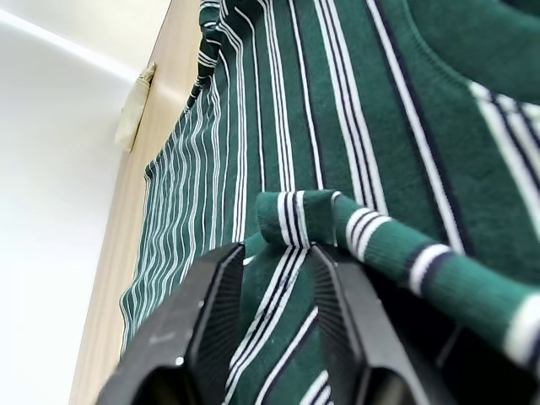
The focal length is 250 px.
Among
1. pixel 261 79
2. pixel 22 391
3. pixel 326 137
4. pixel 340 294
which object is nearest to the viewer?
pixel 340 294

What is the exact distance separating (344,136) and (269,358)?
92mm

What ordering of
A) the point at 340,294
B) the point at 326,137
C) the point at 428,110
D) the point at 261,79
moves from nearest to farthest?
the point at 340,294 < the point at 428,110 < the point at 326,137 < the point at 261,79

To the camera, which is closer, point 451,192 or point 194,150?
point 451,192

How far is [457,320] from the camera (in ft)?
0.203

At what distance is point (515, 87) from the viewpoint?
0.214 ft

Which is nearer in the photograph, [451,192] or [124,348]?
[451,192]

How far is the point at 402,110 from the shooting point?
0.089m

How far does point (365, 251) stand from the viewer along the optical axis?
0.070 meters

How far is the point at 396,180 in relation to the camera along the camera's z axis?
0.285 feet

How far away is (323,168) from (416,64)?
47mm

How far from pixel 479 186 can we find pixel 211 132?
8.45 inches

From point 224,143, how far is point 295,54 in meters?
0.086

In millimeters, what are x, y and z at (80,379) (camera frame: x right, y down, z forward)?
(-367, 303, 480)

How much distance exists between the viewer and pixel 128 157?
68.9 centimetres

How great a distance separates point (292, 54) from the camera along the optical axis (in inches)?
5.73

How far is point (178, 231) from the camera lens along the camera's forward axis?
219mm

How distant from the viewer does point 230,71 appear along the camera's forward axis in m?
0.222

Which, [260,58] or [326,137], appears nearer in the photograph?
[326,137]

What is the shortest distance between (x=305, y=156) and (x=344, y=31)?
58 mm

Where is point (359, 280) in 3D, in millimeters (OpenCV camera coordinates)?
(21, 15, 63)

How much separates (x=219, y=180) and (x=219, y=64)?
0.126m

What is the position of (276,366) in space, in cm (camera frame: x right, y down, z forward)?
(0.1, 5.3, 9.2)
